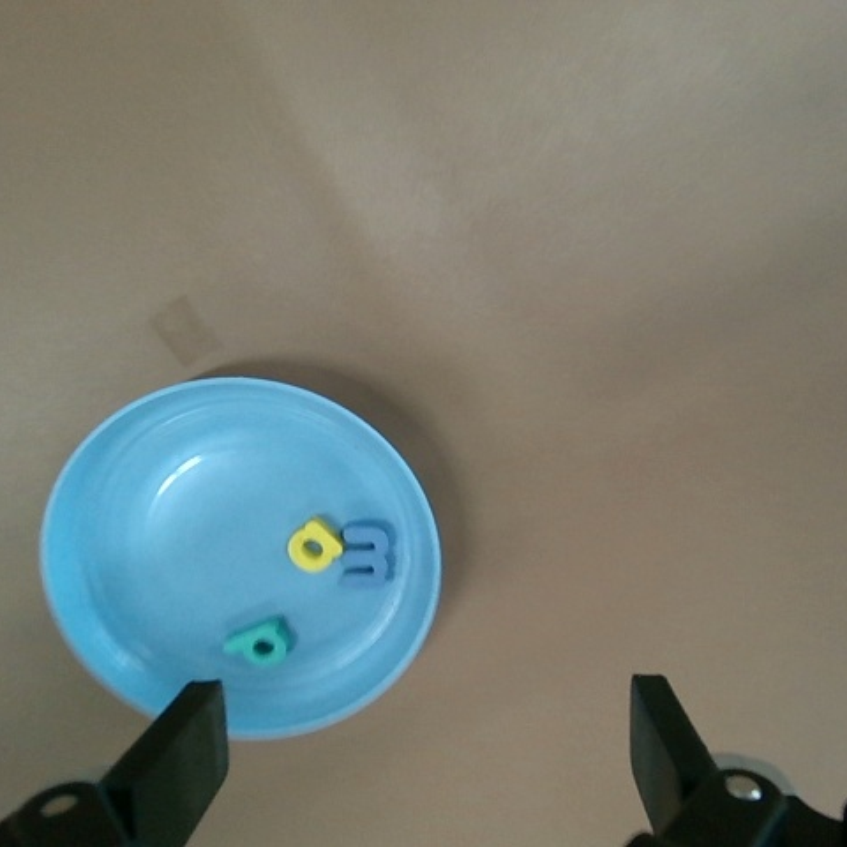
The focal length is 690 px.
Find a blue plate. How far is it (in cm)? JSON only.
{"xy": [177, 507], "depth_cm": 35.6}
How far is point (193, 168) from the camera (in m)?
0.322
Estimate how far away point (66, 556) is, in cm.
34.2
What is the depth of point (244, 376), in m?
0.347
